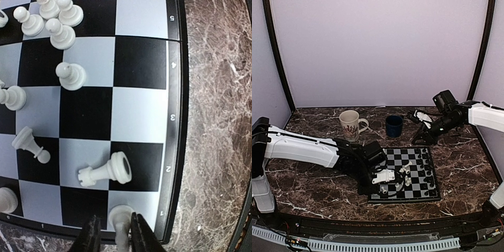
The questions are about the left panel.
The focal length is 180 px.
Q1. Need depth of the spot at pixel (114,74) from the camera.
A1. about 102 mm

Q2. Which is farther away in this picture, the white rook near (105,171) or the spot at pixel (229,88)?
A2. the spot at pixel (229,88)

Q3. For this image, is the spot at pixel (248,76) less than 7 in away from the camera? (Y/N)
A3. Y

